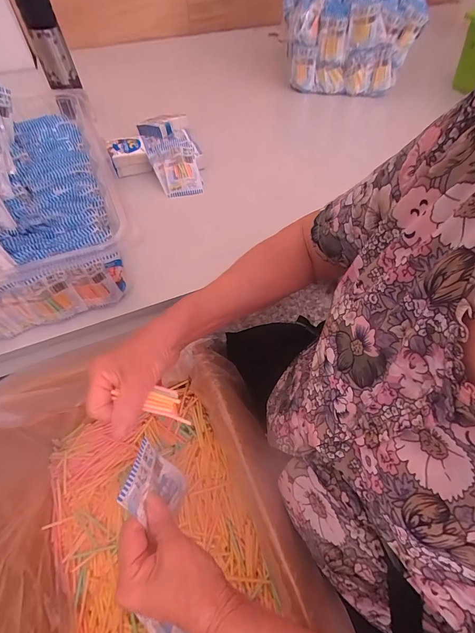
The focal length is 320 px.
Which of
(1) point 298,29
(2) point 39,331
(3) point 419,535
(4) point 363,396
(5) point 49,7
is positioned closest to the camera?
(3) point 419,535

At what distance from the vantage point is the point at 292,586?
0.282 meters

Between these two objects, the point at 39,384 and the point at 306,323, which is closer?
the point at 39,384

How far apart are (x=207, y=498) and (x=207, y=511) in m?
0.016

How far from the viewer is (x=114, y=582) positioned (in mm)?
415

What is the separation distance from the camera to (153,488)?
308 millimetres

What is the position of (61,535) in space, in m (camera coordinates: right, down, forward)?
(-0.245, 0.308, 0.451)

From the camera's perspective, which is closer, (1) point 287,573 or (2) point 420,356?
(2) point 420,356

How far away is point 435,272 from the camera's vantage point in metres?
0.206

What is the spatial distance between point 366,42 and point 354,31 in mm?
39

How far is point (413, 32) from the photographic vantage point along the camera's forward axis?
2.516 feet

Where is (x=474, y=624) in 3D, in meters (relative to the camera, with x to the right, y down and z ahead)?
(0.151, 0.197, 0.189)

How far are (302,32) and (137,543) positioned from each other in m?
1.042

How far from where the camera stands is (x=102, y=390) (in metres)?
0.312

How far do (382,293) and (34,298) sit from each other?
15.71 inches

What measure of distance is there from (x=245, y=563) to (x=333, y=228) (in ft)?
1.439

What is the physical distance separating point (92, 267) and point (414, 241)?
35.8 centimetres

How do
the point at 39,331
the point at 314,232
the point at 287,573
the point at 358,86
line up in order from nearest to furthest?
1. the point at 287,573
2. the point at 314,232
3. the point at 39,331
4. the point at 358,86

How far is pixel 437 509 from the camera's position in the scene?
0.620 ft

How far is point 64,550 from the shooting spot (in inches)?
17.22

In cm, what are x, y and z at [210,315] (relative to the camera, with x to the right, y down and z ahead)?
(-2.8, 0.0, 36.1)

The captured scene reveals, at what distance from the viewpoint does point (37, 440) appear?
1.476ft

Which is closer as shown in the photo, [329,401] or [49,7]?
[329,401]
